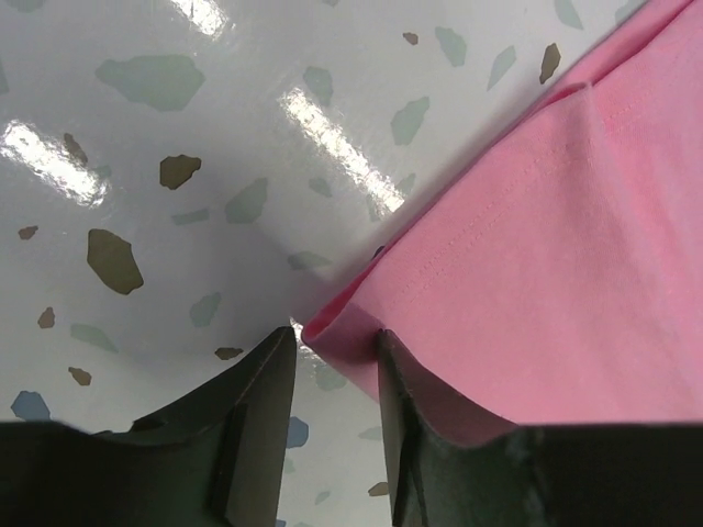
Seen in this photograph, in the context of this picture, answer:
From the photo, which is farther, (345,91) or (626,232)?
(626,232)

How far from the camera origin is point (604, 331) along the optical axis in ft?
0.648

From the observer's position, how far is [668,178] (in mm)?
181

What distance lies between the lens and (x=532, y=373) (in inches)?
7.52

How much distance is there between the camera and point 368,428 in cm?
17.9

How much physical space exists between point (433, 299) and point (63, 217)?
120 millimetres

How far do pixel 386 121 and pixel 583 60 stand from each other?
0.250ft

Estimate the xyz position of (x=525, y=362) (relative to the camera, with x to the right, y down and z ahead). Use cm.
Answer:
(7.3, 4.2, 18.7)

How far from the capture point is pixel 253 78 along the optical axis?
0.118 metres

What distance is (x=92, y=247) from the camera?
0.121 m

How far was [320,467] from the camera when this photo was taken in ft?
0.587

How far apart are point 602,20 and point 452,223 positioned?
0.086m

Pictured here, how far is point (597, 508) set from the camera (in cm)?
3.0

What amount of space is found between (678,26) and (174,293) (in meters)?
0.198

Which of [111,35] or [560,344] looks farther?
[560,344]

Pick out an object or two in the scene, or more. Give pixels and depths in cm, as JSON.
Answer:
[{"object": "speckled table", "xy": [165, 165], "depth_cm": 11.9}, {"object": "light pink t-shirt", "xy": [549, 253], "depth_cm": 16.9}]

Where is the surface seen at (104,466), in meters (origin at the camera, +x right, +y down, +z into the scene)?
(-0.024, 0.019, 0.039)

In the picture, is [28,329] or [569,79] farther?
[569,79]
